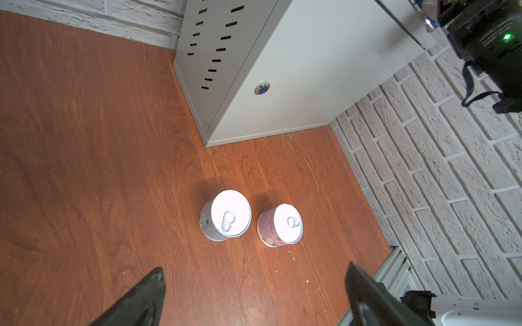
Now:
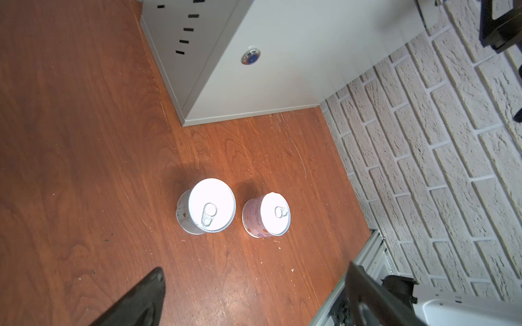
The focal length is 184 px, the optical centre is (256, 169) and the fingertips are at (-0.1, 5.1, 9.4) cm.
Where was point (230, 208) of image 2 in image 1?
[247, 216]
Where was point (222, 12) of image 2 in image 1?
[240, 57]
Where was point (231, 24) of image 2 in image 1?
[247, 65]
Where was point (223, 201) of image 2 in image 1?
[240, 209]
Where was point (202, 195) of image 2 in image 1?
[222, 204]
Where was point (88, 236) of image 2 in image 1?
[130, 237]
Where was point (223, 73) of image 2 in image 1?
[238, 103]
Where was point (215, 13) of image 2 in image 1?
[234, 57]
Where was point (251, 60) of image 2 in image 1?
[263, 91]
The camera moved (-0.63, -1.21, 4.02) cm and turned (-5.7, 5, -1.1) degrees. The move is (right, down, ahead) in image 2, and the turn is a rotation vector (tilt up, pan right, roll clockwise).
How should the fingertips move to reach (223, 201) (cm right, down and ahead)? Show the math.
In image 1: (240, 209)
Lens distortion: small, but non-square pixels can throw off triangulation
Depth ≈ 28.8 cm
Right of the camera ≈ -5.1 cm
Down from the camera ≈ 4.6 cm
Offset = (right, down, depth) − fingertips = (-5.1, 4.6, 28.8) − (-0.1, 5.1, 9.4) = (-5.0, -0.5, 19.4) cm
Between the fingers? no
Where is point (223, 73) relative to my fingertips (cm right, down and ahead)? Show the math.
In image 1: (238, 103)
Lens distortion: small
With the camera's turn undone = (238, 103) rotated by (5.7, -5, 1.1) degrees = (222, 80)
Parallax in y = 80 − 73 = 7 px, too small to triangulate
Depth ≈ 25.4 cm
Right of the camera ≈ -4.6 cm
Down from the camera ≈ -12.5 cm
Offset = (right, down, depth) − fingertips = (-4.6, -12.5, 25.4) − (-0.1, 5.1, 9.4) = (-4.5, -17.6, 16.0) cm
Between the fingers? no
